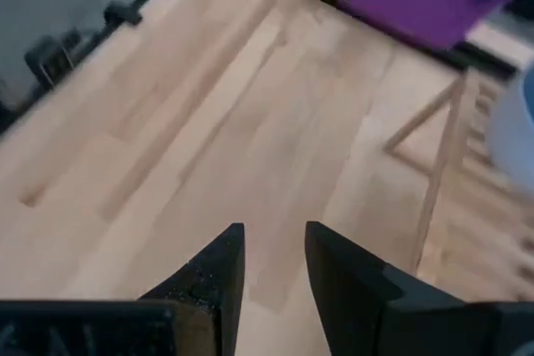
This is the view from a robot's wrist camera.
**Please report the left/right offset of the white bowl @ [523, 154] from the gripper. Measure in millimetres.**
Roughly 216 millimetres right.

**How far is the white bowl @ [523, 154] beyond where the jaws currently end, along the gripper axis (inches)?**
6.0 inches in the pointing direction.

